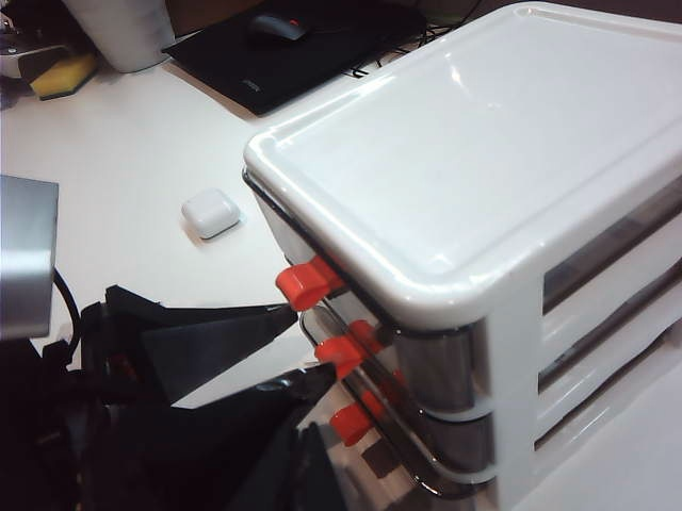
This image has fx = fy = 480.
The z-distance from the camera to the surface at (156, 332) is 21.5 centimetres.
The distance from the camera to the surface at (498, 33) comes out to 23.6 centimetres.
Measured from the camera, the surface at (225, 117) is 61.3 centimetres away.
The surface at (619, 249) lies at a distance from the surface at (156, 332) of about 19.0 centimetres.
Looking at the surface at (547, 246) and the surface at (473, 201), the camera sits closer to the surface at (547, 246).
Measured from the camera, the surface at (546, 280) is 15.9 centimetres away.
